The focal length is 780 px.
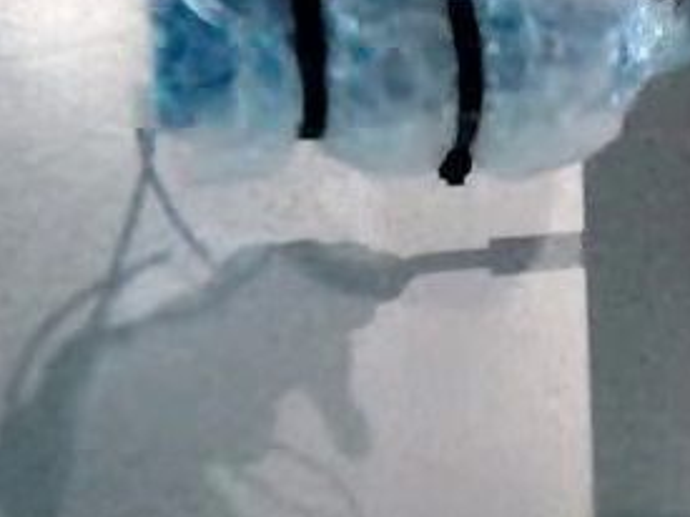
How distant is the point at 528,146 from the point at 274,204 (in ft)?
0.942

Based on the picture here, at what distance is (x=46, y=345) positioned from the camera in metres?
0.427

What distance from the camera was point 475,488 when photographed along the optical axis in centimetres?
48.5

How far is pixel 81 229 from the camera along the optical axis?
0.429 meters

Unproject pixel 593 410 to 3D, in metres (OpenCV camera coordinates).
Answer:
(0.165, 0.103, 0.503)

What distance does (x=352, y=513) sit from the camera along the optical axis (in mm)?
466

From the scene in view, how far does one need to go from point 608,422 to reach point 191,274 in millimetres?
282

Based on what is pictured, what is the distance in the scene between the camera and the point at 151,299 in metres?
0.437

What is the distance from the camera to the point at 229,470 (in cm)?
44.9

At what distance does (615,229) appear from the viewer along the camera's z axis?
0.500m

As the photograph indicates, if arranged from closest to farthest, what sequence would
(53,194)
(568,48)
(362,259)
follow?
(568,48)
(53,194)
(362,259)

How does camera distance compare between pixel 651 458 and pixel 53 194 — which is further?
pixel 651 458

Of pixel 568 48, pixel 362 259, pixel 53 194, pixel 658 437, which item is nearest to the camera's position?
pixel 568 48

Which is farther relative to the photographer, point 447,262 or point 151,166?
point 447,262

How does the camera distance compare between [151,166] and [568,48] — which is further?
[151,166]

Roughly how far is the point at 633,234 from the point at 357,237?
0.623 ft

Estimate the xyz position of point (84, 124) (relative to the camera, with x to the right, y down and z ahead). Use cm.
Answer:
(-12.2, -6.5, 42.8)

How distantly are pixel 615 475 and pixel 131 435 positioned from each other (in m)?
0.305

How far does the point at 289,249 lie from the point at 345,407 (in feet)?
0.316

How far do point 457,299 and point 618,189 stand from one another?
0.442 ft

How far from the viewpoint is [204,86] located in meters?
0.154

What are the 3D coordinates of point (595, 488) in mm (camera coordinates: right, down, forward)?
(168, 158, 507)

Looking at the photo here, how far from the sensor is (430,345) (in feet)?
1.552
